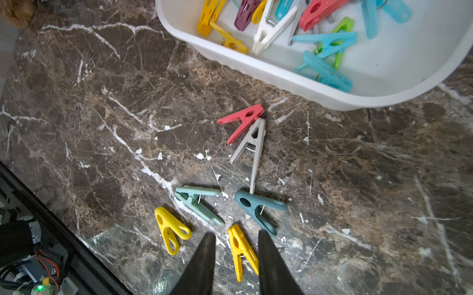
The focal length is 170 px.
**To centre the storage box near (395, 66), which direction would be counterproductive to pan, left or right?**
left

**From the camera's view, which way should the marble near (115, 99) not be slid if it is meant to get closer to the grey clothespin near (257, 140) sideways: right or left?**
left

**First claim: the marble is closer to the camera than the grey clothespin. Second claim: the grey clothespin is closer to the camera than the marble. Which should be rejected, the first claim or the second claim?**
the first claim

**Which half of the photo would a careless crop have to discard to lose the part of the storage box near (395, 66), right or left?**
right

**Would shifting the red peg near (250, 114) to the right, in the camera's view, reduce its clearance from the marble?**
no

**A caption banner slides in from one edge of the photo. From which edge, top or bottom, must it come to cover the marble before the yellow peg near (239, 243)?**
top

